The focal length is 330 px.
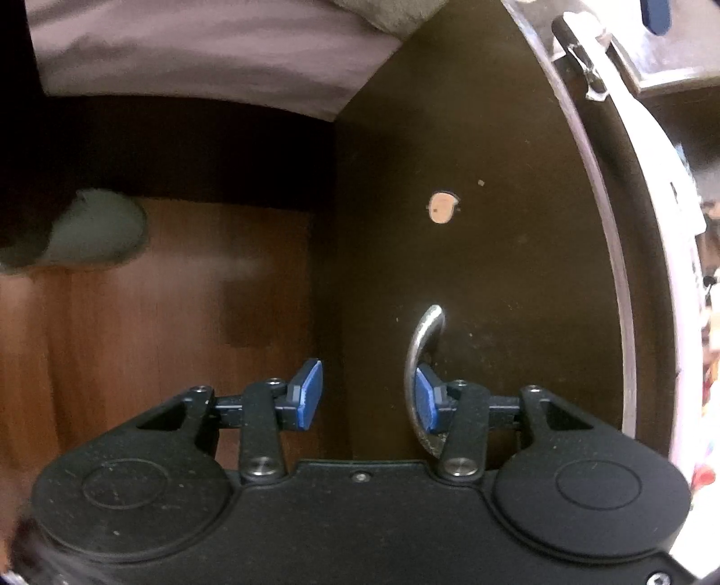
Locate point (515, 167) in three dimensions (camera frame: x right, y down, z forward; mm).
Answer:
(112, -96, 218)

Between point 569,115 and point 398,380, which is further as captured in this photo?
point 398,380

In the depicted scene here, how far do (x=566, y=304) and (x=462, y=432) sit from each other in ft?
0.503

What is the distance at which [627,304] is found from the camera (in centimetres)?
15.5

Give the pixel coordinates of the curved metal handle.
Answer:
(419,351)

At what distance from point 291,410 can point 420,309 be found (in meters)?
0.230

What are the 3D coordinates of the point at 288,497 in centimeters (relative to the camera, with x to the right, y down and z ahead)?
(-1.3, 3.4, 4.9)

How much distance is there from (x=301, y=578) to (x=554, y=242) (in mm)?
221

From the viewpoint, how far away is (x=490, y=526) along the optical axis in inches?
1.64

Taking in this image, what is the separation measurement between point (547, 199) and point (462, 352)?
0.138 metres

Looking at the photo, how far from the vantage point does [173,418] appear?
0.077 metres

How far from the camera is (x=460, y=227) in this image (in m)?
0.270

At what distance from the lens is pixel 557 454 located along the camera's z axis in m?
0.056

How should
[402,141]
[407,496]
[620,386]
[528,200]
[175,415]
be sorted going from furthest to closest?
[402,141]
[528,200]
[620,386]
[175,415]
[407,496]

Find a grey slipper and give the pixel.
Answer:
(95, 230)

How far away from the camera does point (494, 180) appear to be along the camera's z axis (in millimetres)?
237

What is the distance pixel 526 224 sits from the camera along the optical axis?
0.213 meters

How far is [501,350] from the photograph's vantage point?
0.756 ft

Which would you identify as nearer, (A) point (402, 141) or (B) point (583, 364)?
(B) point (583, 364)
